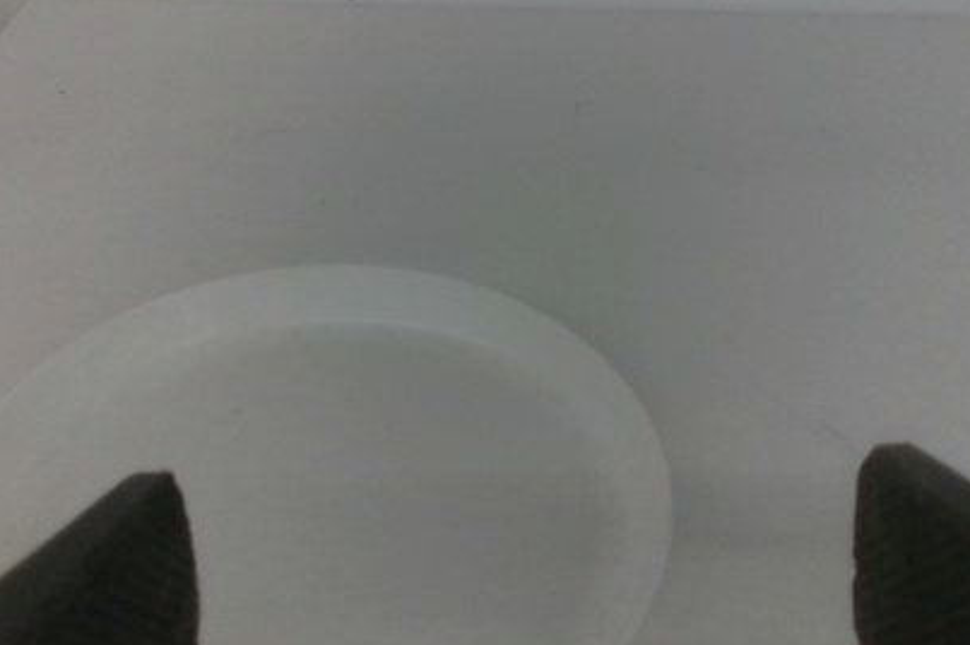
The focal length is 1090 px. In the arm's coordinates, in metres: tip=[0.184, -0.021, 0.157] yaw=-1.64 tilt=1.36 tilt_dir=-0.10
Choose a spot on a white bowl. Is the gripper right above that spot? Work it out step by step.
White bowl: at (306, 475)
Going straight down, the gripper lands: below the image
Gap right in the image ≈ -0.046 m
Gap up in the image ≈ 0.153 m
Image right, in the arm's axes = (cos(yaw), sin(yaw)) = (cos(-1.64), sin(-1.64)) = (-0.069, -0.998)
Image up, in the arm's axes = (-sin(yaw), cos(yaw)) = (0.998, -0.069)
Move = gap right × image right + gap up × image up = -0.046 × (-0.069, -0.998) + 0.153 × (0.998, -0.069) = (0.156, 0.035) m
New position = tip + move = (0.184, -0.021) + (0.156, 0.035) = (0.340, 0.014) m
Length of the move = √(0.156² + 0.035²) = 0.160 m
Lined up (within 0.02 m)? 0.160 ≥ 0.02, so no
